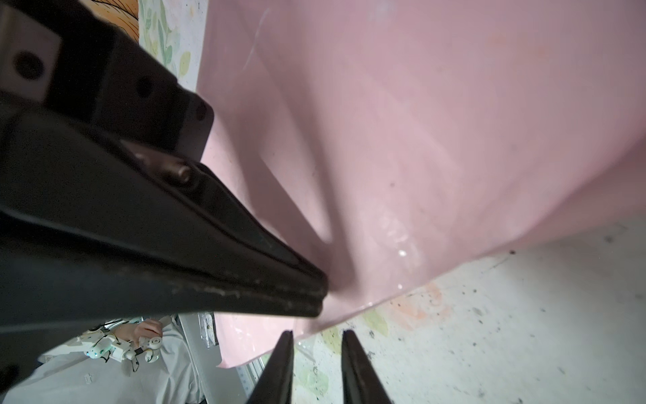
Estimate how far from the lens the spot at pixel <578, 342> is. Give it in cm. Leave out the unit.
9
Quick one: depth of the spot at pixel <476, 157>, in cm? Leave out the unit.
4
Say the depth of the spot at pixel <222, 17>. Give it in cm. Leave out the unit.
9
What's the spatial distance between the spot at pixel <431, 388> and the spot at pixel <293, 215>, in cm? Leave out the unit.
14
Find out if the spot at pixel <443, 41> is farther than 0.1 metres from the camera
Nope
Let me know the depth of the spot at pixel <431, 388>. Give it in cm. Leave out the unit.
15
